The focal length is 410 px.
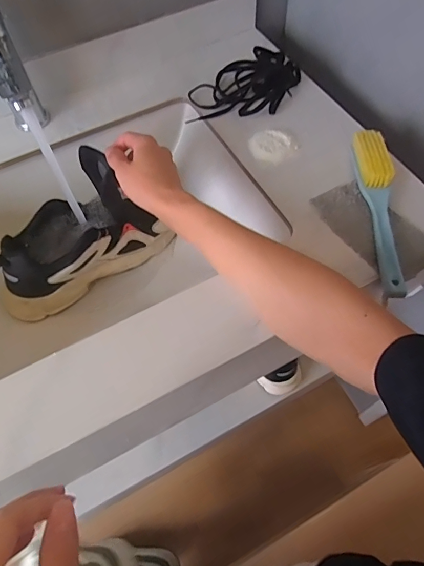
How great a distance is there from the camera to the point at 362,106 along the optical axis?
26.05 inches

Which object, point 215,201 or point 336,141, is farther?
point 215,201

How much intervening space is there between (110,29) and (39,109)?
163 mm

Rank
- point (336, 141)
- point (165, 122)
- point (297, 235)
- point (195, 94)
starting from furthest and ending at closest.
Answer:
point (165, 122) > point (195, 94) > point (336, 141) > point (297, 235)

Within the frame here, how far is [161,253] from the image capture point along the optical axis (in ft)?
2.063

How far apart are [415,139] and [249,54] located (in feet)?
0.912

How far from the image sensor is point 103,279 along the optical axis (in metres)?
0.619

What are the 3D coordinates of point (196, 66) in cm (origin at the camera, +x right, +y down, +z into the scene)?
(-2.4, -32.6, 61.9)

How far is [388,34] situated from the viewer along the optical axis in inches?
22.07

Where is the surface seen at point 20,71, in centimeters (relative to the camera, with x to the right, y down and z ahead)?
(-21.4, -23.6, 45.8)

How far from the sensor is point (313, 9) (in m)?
0.643

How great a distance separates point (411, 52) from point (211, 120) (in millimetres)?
280

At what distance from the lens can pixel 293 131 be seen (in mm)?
564

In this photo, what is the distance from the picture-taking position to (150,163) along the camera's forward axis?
463 millimetres

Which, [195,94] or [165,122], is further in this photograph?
[165,122]

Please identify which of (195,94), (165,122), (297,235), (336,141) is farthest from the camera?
(165,122)

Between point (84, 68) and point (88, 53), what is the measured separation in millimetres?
21

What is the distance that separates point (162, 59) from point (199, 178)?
0.600 feet

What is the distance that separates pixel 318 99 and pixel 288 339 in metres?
0.388

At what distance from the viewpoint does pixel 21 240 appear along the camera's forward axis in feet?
1.792

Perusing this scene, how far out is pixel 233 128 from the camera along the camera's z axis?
570mm

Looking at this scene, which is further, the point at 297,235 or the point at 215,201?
the point at 215,201

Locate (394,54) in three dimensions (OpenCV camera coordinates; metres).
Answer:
(0.253, -0.317, 0.570)
